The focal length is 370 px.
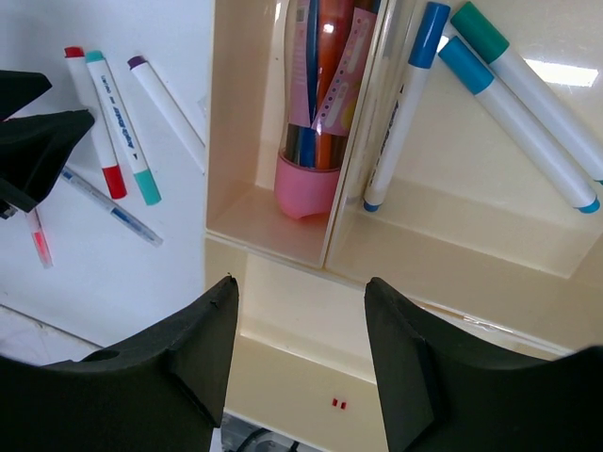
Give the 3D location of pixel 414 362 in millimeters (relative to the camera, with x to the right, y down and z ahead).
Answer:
(24, 29, 82)

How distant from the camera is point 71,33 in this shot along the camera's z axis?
0.270 metres

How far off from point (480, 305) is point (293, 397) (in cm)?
18.4

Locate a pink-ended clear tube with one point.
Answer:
[306, 184]

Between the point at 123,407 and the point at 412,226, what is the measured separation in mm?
221

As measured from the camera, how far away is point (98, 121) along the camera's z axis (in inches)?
11.76

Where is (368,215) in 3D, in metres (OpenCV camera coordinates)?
(0.042, -0.011, 0.258)

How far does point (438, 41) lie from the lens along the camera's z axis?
0.620ft

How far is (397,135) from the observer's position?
0.217 meters

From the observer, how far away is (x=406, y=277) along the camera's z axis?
8.28 inches

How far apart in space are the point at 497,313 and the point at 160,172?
0.265m

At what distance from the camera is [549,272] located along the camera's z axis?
235mm

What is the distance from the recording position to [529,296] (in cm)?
21.3

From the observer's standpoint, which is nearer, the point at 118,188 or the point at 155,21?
the point at 155,21

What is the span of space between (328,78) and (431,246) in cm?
12.5

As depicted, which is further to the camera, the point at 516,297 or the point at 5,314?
the point at 5,314

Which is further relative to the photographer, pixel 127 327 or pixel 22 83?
pixel 127 327

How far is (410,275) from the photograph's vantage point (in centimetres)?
21.2
